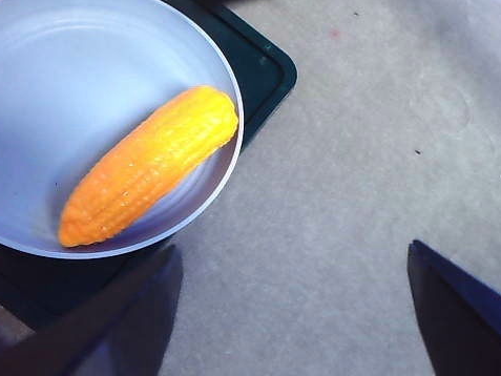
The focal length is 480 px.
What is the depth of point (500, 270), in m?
0.40
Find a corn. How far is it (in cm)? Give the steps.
Position in the image: (187, 129)
Opposite edges: (59, 240), (226, 95)
Size in the image = √((226 − 59)² + (240 − 95)²) = 221 px
True size ≈ 13.1 cm
Distance = focal length × true size ÷ size in the image = 480 × 13.1 ÷ 221 = 28.5 cm
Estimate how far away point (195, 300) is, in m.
0.32
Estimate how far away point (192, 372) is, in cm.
30.2
